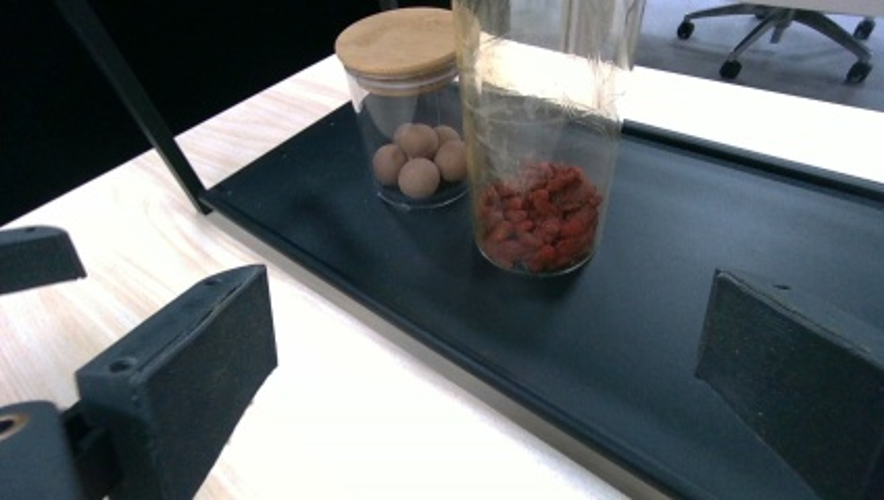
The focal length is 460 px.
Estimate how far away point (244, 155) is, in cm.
34.2
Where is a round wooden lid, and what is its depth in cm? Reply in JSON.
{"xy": [397, 44], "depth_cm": 21.5}
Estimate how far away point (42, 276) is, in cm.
17.4
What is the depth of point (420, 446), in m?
0.177
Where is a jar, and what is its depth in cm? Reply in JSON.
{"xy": [545, 51], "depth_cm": 14.4}
